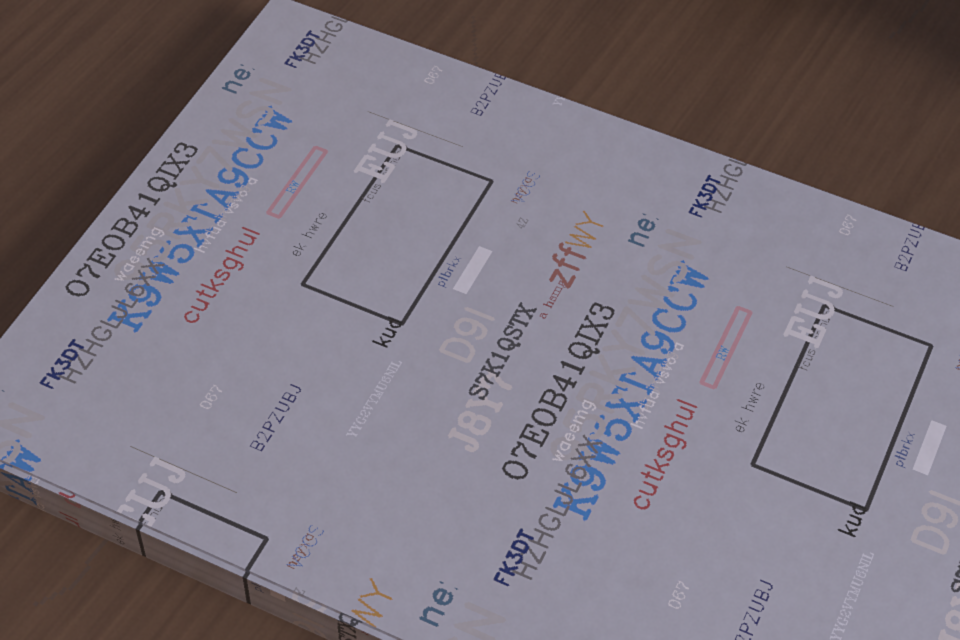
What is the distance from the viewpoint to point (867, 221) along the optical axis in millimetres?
338

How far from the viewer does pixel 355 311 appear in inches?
12.67

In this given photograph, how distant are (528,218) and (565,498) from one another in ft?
0.202

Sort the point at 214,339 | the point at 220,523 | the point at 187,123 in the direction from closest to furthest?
1. the point at 220,523
2. the point at 214,339
3. the point at 187,123

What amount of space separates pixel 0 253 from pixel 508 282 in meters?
0.098

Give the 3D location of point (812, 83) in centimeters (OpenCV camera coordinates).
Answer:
(7.0, -5.0, 37.3)

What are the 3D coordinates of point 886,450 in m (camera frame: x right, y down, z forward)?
(0.070, 0.022, 0.307)

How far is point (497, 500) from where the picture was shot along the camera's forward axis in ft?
0.981

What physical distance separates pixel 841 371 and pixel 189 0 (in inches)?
6.41

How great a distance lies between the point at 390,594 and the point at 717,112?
0.440 feet

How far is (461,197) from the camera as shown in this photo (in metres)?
0.339

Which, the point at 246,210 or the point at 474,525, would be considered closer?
the point at 474,525

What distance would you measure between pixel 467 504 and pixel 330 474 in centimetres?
2.4

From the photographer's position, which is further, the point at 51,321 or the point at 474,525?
the point at 51,321

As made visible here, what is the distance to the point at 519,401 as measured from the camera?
0.311 meters

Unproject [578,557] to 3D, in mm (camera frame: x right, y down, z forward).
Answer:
(16, 39, 293)

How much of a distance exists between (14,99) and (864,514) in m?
0.189

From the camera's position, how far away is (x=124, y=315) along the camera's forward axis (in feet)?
1.050

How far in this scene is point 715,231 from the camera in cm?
33.5

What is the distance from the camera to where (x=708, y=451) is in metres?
0.306

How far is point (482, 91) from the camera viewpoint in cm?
35.6

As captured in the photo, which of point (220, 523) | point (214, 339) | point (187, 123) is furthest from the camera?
point (187, 123)

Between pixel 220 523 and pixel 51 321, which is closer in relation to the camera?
pixel 220 523
